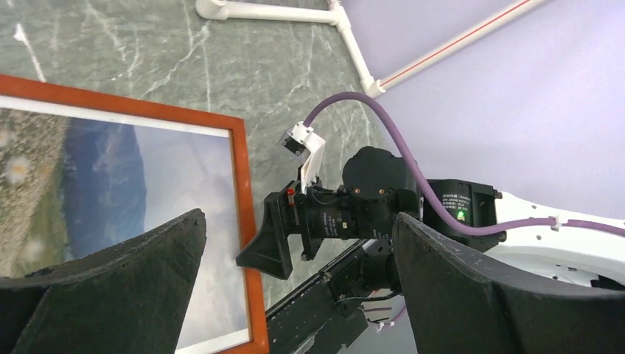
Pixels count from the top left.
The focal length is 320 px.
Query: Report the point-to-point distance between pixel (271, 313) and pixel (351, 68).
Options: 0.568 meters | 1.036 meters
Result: 0.568 meters
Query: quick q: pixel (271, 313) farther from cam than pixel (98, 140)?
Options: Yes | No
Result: Yes
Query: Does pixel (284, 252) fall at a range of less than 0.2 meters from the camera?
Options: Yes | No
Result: No
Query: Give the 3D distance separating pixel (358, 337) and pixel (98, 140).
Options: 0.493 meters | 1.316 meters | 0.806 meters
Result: 0.493 meters
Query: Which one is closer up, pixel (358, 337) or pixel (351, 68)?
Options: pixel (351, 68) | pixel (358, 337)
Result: pixel (358, 337)
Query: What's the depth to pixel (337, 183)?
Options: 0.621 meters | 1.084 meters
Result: 0.621 meters
